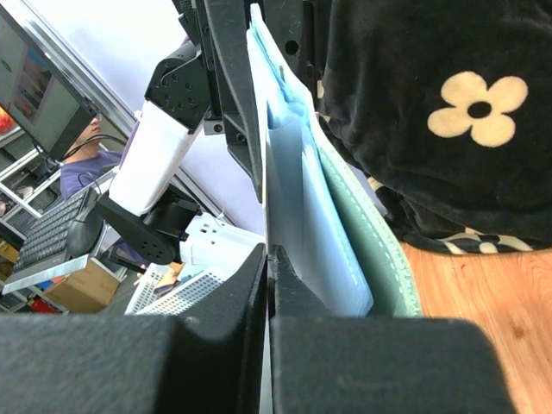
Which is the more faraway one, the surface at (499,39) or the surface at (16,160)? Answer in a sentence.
Between the surface at (499,39) and the surface at (16,160), the one lying at greater depth is the surface at (16,160).

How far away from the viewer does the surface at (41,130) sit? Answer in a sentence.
Measured from the camera, the surface at (41,130) is 72.0 cm away.

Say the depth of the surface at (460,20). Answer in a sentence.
The surface at (460,20) sits 39.2 cm from the camera.

